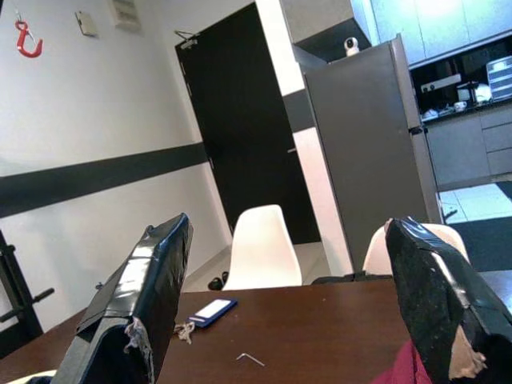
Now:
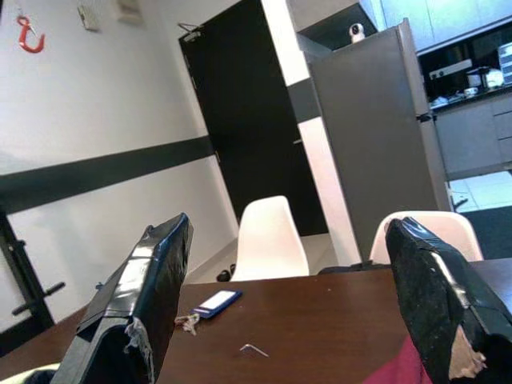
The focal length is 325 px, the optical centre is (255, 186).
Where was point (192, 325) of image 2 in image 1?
[187, 333]
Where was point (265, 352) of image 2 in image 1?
[261, 361]
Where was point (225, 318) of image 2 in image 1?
[220, 327]
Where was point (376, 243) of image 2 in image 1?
[369, 254]
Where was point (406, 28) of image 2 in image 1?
[399, 43]
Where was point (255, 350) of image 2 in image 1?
[251, 359]
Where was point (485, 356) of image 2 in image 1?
on the gripper
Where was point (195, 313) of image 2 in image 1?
[191, 321]
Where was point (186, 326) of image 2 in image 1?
[181, 334]
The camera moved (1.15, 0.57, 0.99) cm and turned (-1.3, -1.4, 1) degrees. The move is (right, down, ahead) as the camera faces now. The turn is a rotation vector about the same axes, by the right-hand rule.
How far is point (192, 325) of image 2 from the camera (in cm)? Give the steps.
Match in image 1: (187, 333)
Lens distortion: small
Corrected for the turn = (187, 333) rotated by (1.3, 1.4, -1) degrees = (198, 325)
Parallax in x = 198 − 192 = 6 px, too small to triangulate
Depth ≈ 64.4 cm
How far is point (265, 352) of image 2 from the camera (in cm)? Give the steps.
Match in image 1: (261, 361)
Lens distortion: small
Corrected for the turn = (261, 361) rotated by (1.3, 1.4, -1) degrees = (272, 352)
Parallax in x = 272 − 265 = 7 px, too small to triangulate
Depth ≈ 47.8 cm
